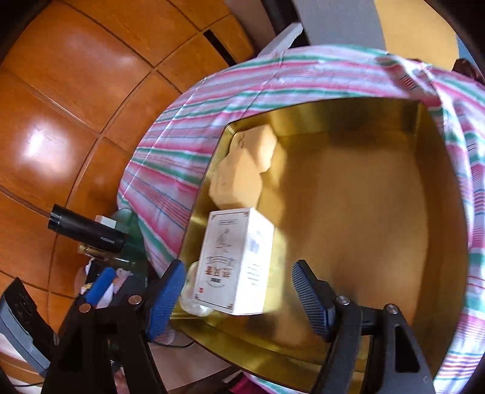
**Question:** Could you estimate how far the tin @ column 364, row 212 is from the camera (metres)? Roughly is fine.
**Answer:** Approx. 0.16 metres

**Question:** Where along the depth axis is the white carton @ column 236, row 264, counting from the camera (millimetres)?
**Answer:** Approx. 152 millimetres

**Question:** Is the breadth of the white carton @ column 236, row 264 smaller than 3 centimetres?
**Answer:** No

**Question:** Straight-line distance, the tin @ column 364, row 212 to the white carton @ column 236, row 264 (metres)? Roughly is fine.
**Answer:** Approx. 0.14 metres

